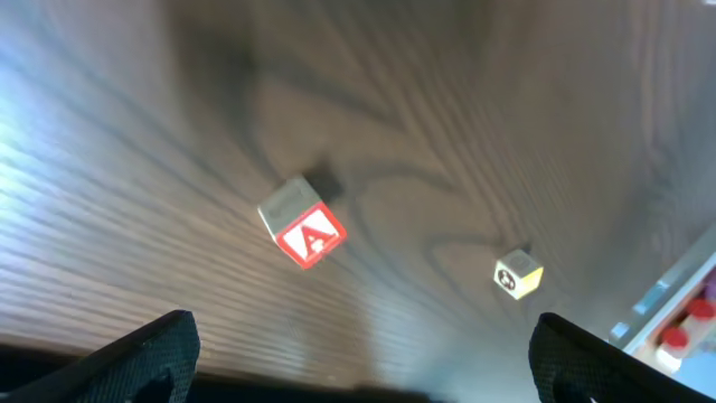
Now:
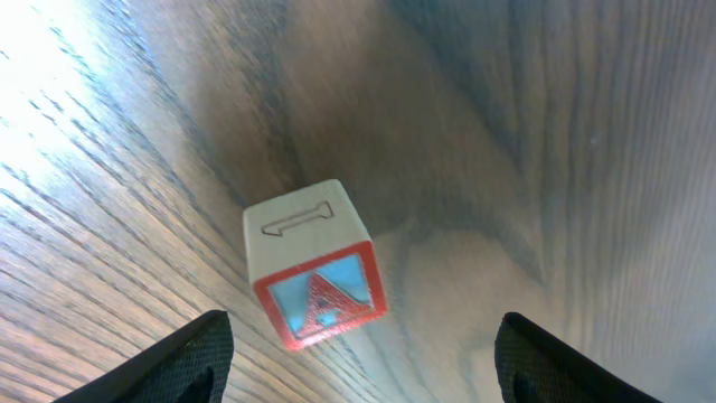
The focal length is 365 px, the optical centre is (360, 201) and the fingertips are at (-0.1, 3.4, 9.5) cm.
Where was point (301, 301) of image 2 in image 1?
[301, 241]
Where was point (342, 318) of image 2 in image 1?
[325, 245]
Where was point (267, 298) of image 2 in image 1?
[281, 242]
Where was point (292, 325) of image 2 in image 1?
[302, 255]
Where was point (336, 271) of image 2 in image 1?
[311, 221]
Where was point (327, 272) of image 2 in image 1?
[307, 223]
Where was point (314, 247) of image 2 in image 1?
[297, 213]
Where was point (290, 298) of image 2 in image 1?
[295, 241]
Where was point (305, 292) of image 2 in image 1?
[302, 236]
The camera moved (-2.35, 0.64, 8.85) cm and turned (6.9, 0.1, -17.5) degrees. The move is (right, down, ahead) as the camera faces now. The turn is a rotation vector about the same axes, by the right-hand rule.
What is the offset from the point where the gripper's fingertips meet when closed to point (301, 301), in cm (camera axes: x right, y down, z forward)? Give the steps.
In image 1: (301, 241)
Lens distortion: small
Without the rotation = (301, 241) rotated by (-6.9, -0.1, 17.5) degrees = (283, 265)
Parallax in y = 265 - 301 = -36 px
Pixels from centre = 265 - 201 = 64 px
Depth = (focal length * move down - pixels from centre * move ahead) / parallax = (365 * 0.64 - 64 * 8.85) / (-36) = (233.6 - 566.4) / (-36) = -332.8 / (-36) = 9.2 cm
Right of the camera = (x - centre x) * depth / focal length = (301 - 360) * 9.2 / 365 = -1.5 cm
Down from the camera = (y - centre y) * depth / focal length = (301 - 201) * 9.2 / 365 = 2.5 cm
Offset = (right, down, depth) - fingertips = (-1.5, 2.5, 9.2) - (-0.1, 3.4, 9.5) = (-1.4, -0.9, -0.3) cm
Between the fingers? yes
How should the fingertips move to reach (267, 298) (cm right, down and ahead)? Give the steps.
In image 1: (281, 242)
Lens distortion: small
Without the rotation = (281, 242) rotated by (-6.9, -0.1, 17.5) degrees = (263, 260)
Parallax in y = 260 - 298 = -38 px
Pixels from centre = 260 - 201 = 59 px
Depth = (focal length * move down - pixels from centre * move ahead) / parallax = (365 * 0.64 - 59 * 8.85) / (-38) = (233.6 - 522.15) / (-38) = -288.55 / (-38) = 7.6 cm
Right of the camera = (x - centre x) * depth / focal length = (267 - 360) * 7.6 / 365 = -1.9 cm
Down from the camera = (y - centre y) * depth / focal length = (298 - 201) * 7.6 / 365 = 2.0 cm
Offset = (right, down, depth) - fingertips = (-1.9, 2.0, 7.6) - (-0.1, 3.4, 9.5) = (-1.8, -1.4, -1.9) cm
Between the fingers? no
